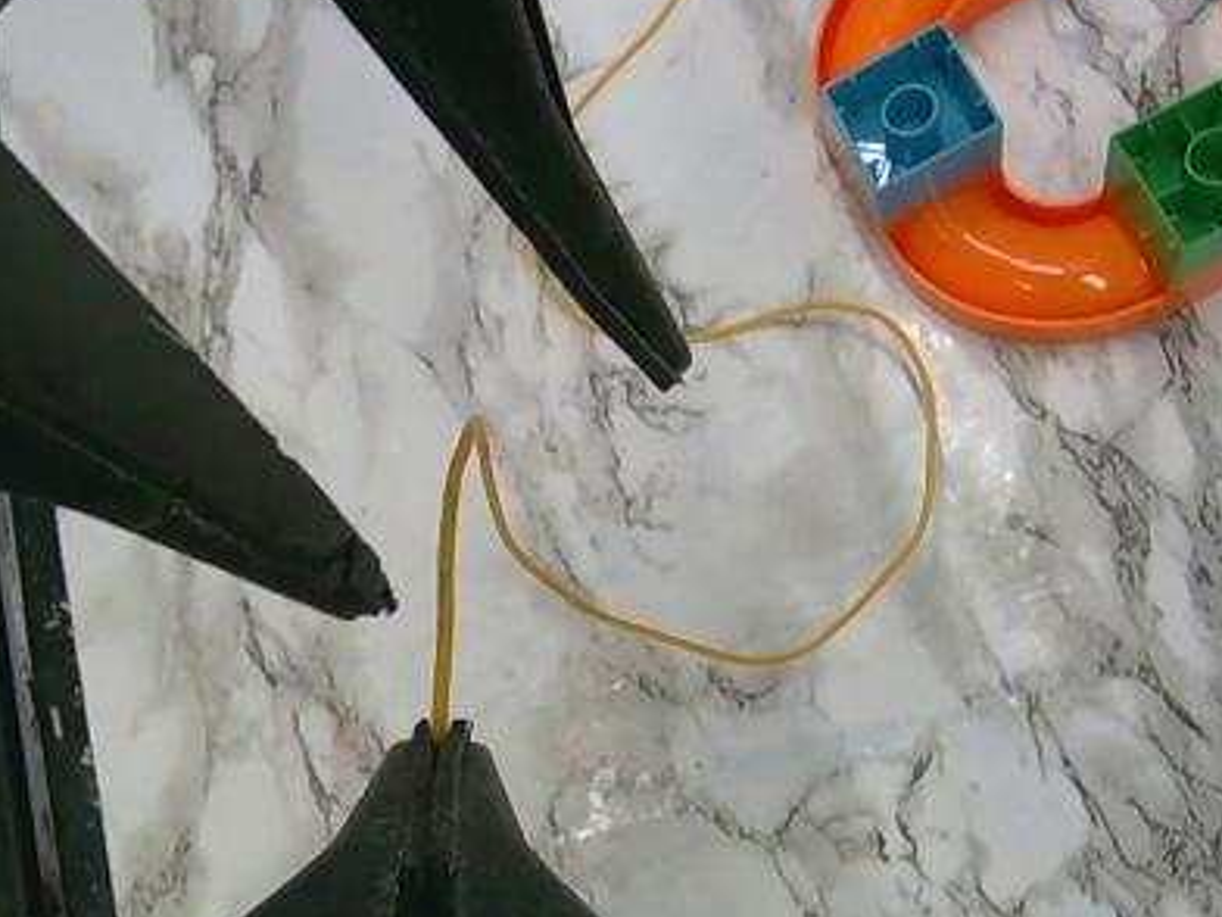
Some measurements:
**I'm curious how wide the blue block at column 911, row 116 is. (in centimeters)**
Somewhere near 3.3 centimeters.

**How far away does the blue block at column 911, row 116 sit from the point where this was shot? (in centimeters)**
Somewhere near 29.6 centimeters.

